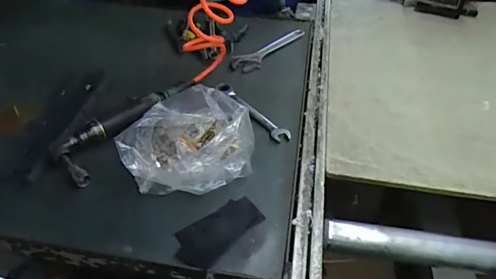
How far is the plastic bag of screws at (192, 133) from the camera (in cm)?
64.3
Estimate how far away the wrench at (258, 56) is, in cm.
94.3
